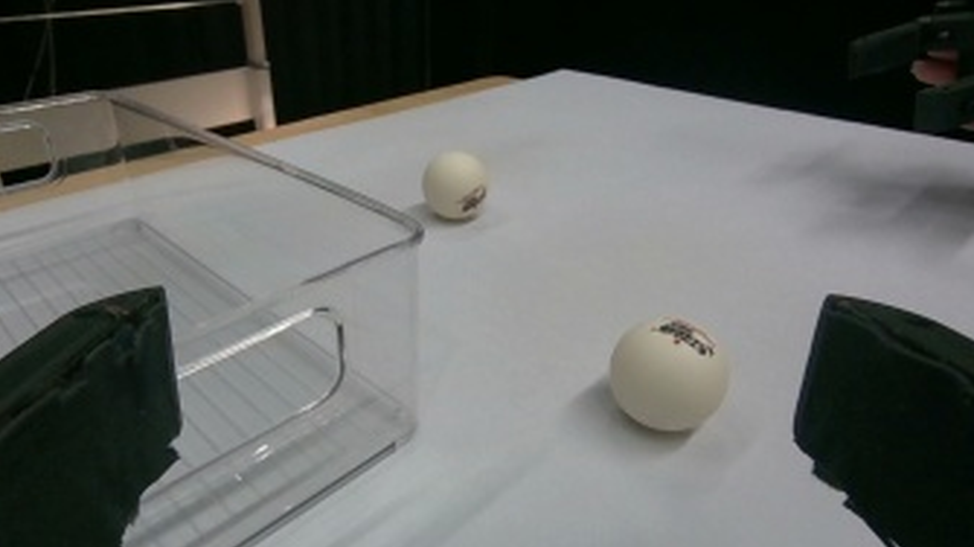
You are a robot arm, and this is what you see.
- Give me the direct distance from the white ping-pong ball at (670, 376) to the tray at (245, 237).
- about 19 centimeters
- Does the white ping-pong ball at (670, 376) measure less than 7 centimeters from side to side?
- yes
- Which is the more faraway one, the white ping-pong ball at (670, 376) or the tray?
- the tray
